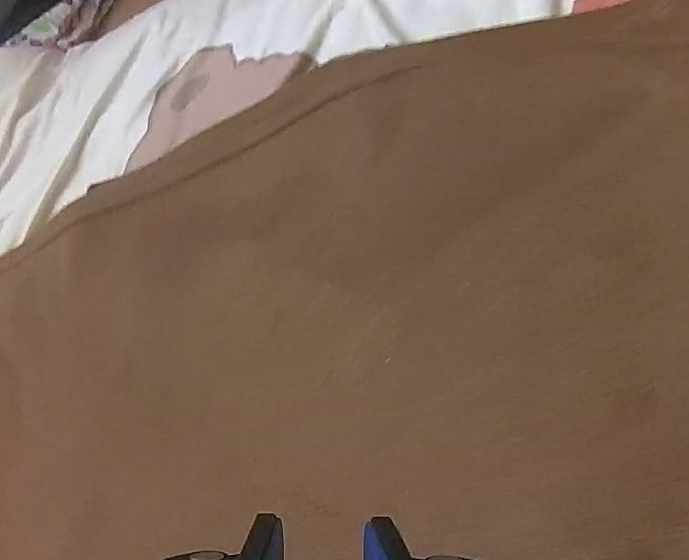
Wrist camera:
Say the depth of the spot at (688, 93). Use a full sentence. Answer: Relative to the camera, the spot at (688, 93) sits at a depth of 0.236 m.
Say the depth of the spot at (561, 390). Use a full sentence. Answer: Relative to the camera, the spot at (561, 390) sits at a depth of 0.227 m.
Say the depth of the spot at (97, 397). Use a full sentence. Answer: Relative to the camera, the spot at (97, 397) sits at a depth of 0.345 m.
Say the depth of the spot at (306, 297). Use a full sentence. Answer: Relative to the camera, the spot at (306, 297) sits at a depth of 0.299 m.
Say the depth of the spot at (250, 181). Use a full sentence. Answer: Relative to the camera, the spot at (250, 181) sits at a depth of 0.340 m.
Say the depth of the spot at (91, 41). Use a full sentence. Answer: Relative to the camera, the spot at (91, 41) sits at a depth of 0.559 m.
